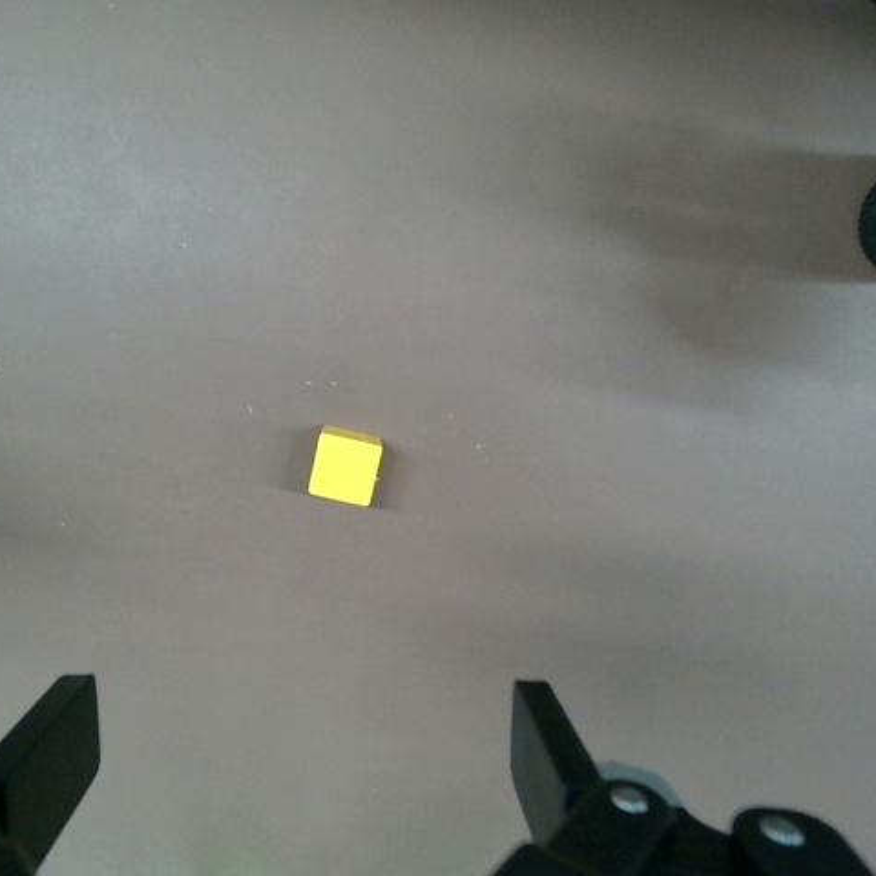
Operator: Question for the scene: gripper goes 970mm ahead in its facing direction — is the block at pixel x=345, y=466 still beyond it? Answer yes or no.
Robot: No
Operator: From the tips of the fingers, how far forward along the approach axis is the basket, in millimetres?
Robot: No basket in this image
